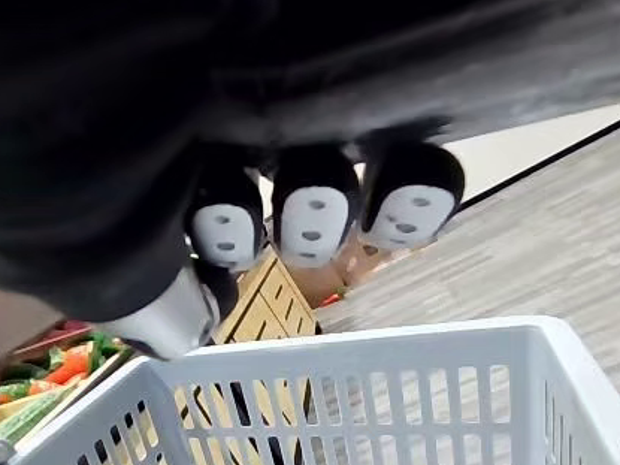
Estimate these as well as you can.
Relative to the camera, the surface at [178, 399] sits at a depth of 28.1 cm.
Of the surface at [575, 231] and the surface at [327, 235], the one sitting further away is the surface at [575, 231].
Relative to the camera, the surface at [616, 32] sits at a depth of 5.6 cm.
Along the camera's viewing axis, the surface at [129, 268] is 6.6 cm out.
In this photo, of the surface at [99, 238] and the surface at [465, 341], the more distant one is the surface at [465, 341].
